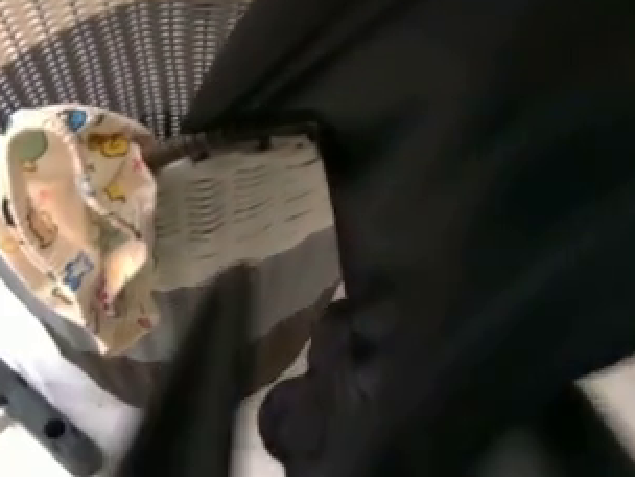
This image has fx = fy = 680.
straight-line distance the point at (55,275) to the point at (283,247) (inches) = 9
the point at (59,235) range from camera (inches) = 14
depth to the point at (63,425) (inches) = 28
